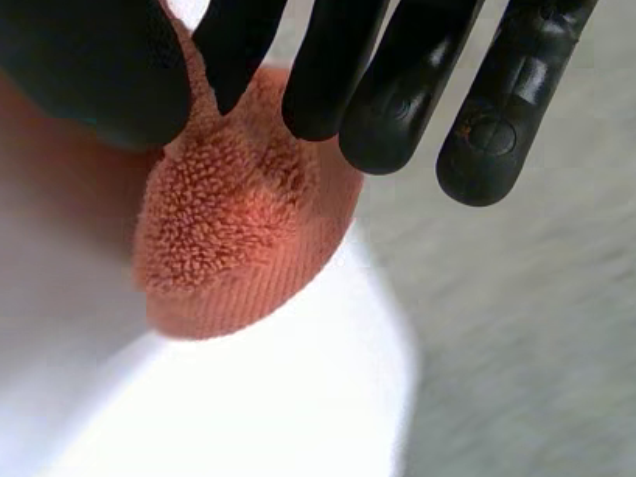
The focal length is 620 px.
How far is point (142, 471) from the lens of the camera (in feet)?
0.814

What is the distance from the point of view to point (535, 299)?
598 mm

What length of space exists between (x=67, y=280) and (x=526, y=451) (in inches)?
21.44

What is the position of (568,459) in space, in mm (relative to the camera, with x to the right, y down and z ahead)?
(249, 219, 640)

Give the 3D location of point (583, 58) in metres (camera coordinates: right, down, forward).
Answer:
(0.227, -0.155, 0.521)

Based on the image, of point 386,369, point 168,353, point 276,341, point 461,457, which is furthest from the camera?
point 461,457

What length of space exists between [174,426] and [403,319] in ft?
1.290

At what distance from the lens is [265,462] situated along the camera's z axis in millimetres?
325

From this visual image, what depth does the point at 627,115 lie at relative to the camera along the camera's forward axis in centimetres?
52.7

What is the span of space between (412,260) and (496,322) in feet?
0.330

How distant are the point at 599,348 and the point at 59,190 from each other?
1.702 ft

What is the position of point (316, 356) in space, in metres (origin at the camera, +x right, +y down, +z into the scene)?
(-0.001, 0.080, 0.426)

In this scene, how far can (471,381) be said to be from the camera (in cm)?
64.1

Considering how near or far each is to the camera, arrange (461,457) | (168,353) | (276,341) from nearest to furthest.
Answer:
(168,353) < (276,341) < (461,457)

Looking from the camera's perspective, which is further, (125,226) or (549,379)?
(549,379)

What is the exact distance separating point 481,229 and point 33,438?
462mm

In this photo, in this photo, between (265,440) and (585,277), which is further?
(585,277)

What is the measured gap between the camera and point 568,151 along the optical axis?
1.799 feet

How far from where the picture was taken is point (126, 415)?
251 mm

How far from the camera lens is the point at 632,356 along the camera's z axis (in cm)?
59.1

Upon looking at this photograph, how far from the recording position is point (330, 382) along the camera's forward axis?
431 millimetres

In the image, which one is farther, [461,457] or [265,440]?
[461,457]

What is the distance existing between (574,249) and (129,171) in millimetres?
425
